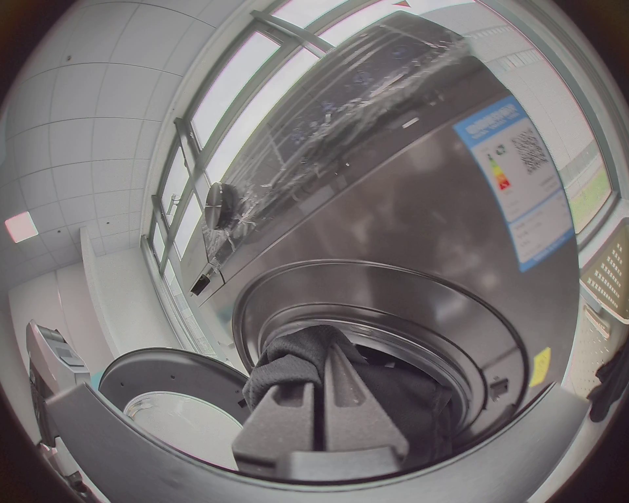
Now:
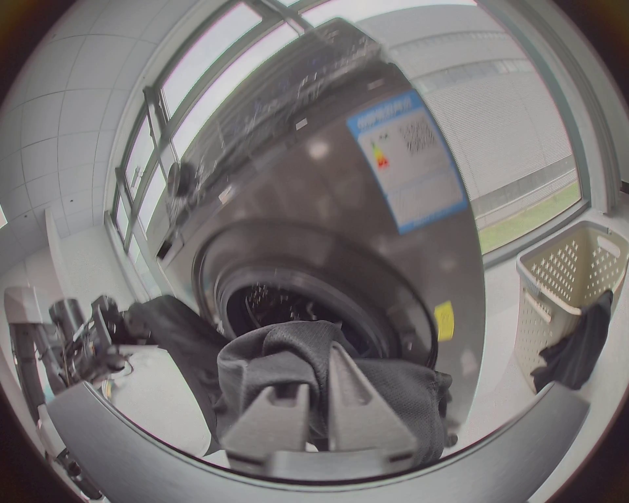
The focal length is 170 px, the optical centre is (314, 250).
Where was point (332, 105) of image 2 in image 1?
[432, 107]
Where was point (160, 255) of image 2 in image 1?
[196, 291]
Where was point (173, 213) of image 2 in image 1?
[212, 245]
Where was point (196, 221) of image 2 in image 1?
[240, 258]
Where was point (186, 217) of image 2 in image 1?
[228, 253]
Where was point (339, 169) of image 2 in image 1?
[454, 191]
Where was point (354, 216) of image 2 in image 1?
[471, 255]
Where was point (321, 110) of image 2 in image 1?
[420, 113]
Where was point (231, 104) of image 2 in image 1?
[287, 111]
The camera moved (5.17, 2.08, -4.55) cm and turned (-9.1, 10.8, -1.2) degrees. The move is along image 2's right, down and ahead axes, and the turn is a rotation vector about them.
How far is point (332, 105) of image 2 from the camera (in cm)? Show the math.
Same point in image 1: (432, 107)
Lens distortion: too large to triangulate
Estimated depth ≈ 12.2 cm
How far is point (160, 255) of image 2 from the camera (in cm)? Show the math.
Same point in image 1: (196, 291)
Lens distortion: too large to triangulate
Estimated depth ≈ 32.6 cm
